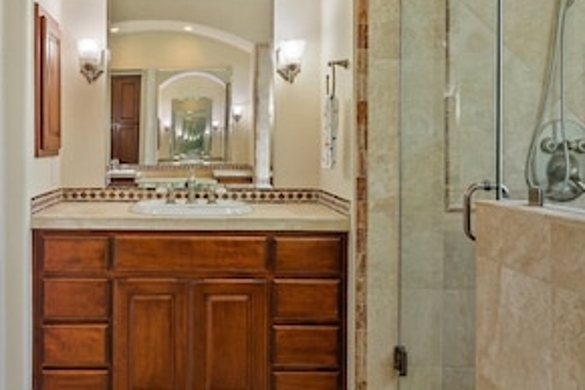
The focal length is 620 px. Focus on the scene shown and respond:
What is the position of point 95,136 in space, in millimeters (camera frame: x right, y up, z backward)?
(-1028, 305, -3128)

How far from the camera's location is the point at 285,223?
8.61 ft

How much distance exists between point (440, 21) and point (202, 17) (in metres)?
1.29

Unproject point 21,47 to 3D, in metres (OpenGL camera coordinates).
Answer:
(-1.07, 0.58, -2.31)

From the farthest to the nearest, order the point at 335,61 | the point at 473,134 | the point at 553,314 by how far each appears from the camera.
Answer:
the point at 335,61 → the point at 473,134 → the point at 553,314

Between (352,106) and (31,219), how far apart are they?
139cm

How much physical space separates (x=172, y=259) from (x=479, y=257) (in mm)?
1247

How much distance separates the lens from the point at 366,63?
8.38 ft

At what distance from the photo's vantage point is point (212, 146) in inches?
129

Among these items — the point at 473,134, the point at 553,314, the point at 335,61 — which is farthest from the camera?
the point at 335,61

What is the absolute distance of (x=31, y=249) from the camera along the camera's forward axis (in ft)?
8.01

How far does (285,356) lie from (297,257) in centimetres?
41

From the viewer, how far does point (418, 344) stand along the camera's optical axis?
257cm

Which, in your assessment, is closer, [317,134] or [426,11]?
[426,11]

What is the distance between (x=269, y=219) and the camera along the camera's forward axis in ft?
8.61

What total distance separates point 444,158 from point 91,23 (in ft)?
6.09

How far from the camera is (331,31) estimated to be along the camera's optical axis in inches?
116

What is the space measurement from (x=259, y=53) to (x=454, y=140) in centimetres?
127

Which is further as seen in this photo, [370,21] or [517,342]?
[370,21]

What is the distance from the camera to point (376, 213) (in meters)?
2.59

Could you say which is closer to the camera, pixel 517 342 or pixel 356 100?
pixel 517 342

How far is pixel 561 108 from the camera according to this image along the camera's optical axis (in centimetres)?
196

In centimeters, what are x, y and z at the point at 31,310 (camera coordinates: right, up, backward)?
(-107, -47, -245)
